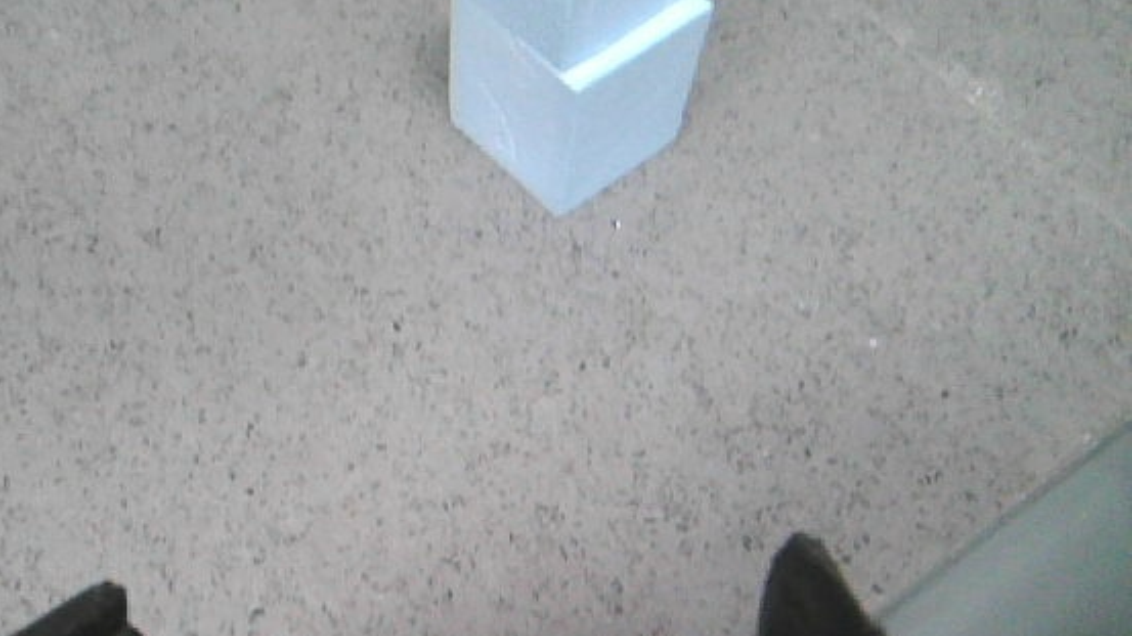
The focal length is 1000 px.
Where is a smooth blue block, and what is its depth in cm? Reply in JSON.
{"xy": [570, 123], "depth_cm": 31.2}
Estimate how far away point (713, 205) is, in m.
0.356
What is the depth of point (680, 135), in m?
0.371
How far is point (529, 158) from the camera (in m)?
0.343
